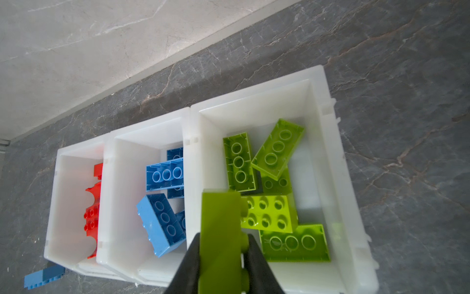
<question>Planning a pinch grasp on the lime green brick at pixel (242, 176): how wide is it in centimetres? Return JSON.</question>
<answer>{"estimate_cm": 2.9}</answer>
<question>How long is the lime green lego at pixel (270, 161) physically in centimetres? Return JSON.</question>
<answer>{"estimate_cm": 6.2}</answer>
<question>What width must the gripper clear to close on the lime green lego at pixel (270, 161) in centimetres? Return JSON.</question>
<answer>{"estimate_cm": 3.2}</answer>
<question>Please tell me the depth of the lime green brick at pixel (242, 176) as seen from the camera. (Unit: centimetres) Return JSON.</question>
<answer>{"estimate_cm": 18.8}</answer>
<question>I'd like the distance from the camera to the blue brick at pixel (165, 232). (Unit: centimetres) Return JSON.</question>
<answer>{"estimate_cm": 17.9}</answer>
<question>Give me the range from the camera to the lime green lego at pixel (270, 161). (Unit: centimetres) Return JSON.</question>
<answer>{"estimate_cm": 17.8}</answer>
